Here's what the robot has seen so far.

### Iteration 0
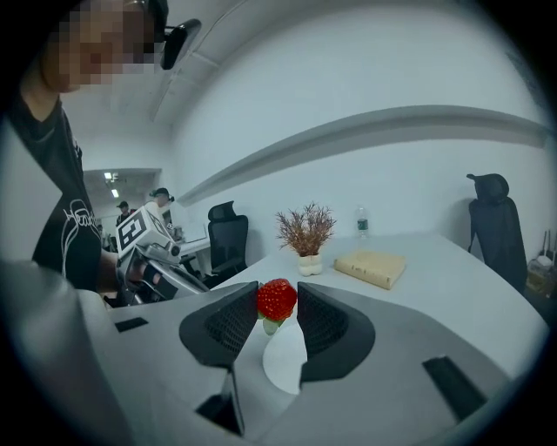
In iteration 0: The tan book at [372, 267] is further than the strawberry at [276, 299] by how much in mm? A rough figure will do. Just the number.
244
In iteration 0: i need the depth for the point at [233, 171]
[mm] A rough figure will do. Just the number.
1254

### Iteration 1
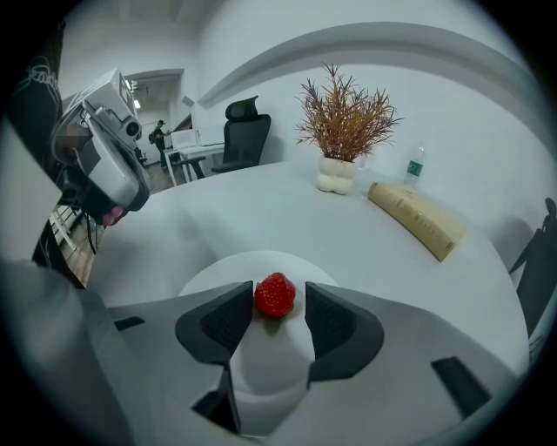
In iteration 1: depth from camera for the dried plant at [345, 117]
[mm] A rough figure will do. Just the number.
193
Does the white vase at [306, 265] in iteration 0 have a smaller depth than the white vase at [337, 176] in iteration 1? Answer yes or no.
no
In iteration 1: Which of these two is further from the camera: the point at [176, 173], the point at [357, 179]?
point at [176, 173]
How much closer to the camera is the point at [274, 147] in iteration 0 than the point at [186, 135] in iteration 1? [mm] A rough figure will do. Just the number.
399
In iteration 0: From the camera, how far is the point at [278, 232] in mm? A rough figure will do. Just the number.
1134
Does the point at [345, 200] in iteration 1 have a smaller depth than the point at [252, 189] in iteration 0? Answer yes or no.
yes
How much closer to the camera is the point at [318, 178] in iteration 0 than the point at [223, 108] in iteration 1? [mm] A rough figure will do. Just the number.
411
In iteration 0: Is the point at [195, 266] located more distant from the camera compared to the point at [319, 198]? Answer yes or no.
yes
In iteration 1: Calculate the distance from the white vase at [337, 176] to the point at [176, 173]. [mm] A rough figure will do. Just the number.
3530
